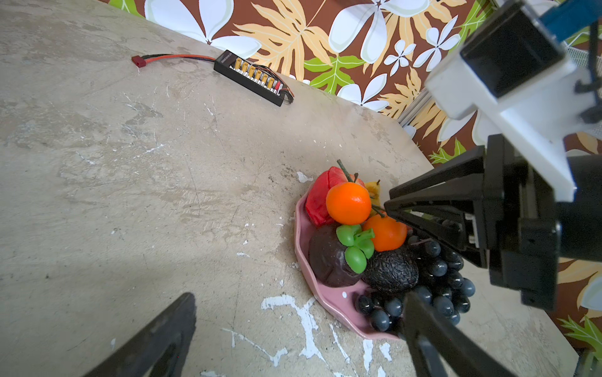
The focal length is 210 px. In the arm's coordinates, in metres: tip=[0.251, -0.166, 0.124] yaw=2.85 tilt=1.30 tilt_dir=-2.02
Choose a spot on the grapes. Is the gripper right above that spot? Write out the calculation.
Grapes: at (436, 294)
Where the gripper would land: (231, 353)
Offset right in the picture: about 0.187 m
Offset up in the picture: about 0.051 m
Picture right, in the arm's axes = (cos(yaw), sin(yaw)) = (cos(2.85), sin(2.85)) = (-0.958, 0.287)
Picture up, in the arm's axes = (-sin(yaw), cos(yaw)) = (-0.287, -0.958)
Move = offset right * picture right + offset up * picture up = 0.187 * (-0.958, 0.287) + 0.051 * (-0.287, -0.958) = (-0.194, 0.005) m
Goal = tip + move = (0.251, -0.166) + (-0.194, 0.005) = (0.057, -0.161) m
Distance to move = sqrt((-0.194)^2 + 0.005^2) = 0.194 m
Lined up (within 0.02 m)? 0.194 >= 0.02, so no
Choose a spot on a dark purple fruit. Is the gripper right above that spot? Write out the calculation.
Dark purple fruit: at (329, 257)
Where the gripper would land: (231, 353)
Offset right in the picture: about 0.064 m
Offset up in the picture: about 0.066 m
Picture right, in the arm's axes = (cos(yaw), sin(yaw)) = (cos(2.85), sin(2.85)) = (-0.958, 0.287)
Picture up, in the arm's axes = (-sin(yaw), cos(yaw)) = (-0.287, -0.958)
Move = offset right * picture right + offset up * picture up = 0.064 * (-0.958, 0.287) + 0.066 * (-0.287, -0.958) = (-0.080, -0.045) m
Goal = tip + move = (0.251, -0.166) + (-0.080, -0.045) = (0.171, -0.211) m
Distance to move = sqrt((-0.080)^2 + (-0.045)^2) = 0.092 m
Lined up (within 0.02 m)? 0.092 >= 0.02, so no
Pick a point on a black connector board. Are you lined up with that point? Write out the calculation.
Black connector board: at (250, 77)
Where the gripper would land: (231, 353)
Offset right in the picture: about -0.061 m (measured in the arm's xy plane; from this camera angle, the point appears right of the landing spot)
Offset up in the picture: about 0.398 m
Picture right, in the arm's axes = (cos(yaw), sin(yaw)) = (cos(2.85), sin(2.85)) = (-0.958, 0.287)
Picture up, in the arm's axes = (-sin(yaw), cos(yaw)) = (-0.287, -0.958)
Move = offset right * picture right + offset up * picture up = -0.061 * (-0.958, 0.287) + 0.398 * (-0.287, -0.958) = (-0.056, -0.399) m
Goal = tip + move = (0.251, -0.166) + (-0.056, -0.399) = (0.195, -0.565) m
Distance to move = sqrt((-0.056)^2 + (-0.399)^2) = 0.403 m
Lined up (within 0.02 m)? 0.403 >= 0.02, so no
